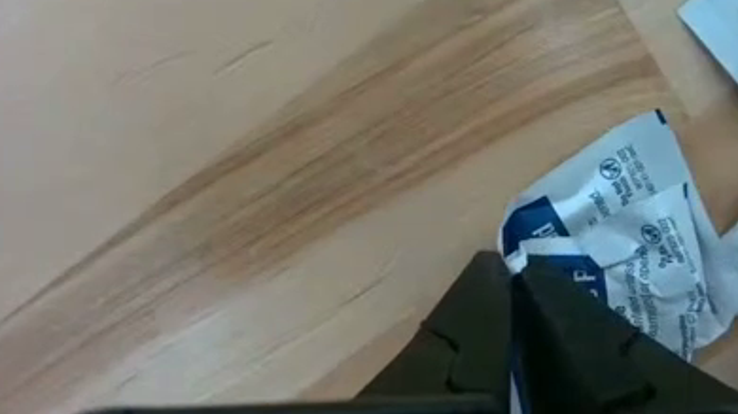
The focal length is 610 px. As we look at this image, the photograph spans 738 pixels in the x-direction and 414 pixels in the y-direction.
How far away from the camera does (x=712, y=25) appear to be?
9.6 cm

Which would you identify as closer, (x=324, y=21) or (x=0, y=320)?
(x=324, y=21)

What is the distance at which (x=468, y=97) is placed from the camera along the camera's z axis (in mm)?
104

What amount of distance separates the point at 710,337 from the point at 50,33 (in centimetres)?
12.6

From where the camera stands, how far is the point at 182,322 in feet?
0.401

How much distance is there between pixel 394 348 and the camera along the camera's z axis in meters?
0.120

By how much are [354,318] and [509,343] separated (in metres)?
0.049

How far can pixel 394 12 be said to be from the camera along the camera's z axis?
3.98 inches

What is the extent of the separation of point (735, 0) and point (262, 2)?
0.261 feet

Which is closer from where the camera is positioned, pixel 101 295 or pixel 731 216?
pixel 731 216

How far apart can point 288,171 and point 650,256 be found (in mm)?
65

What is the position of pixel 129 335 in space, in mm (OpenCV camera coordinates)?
(-44, 24, 124)

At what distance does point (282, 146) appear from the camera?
110mm

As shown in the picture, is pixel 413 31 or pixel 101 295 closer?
pixel 413 31

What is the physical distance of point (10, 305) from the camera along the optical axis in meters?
0.124

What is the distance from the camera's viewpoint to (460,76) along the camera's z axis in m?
0.103

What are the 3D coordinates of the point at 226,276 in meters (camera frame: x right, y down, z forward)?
(-0.026, 0.013, 0.118)

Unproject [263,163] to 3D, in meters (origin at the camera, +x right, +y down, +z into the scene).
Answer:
(-0.018, -0.008, 0.111)

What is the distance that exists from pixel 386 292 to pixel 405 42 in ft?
0.150

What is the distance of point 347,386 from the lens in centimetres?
12.3
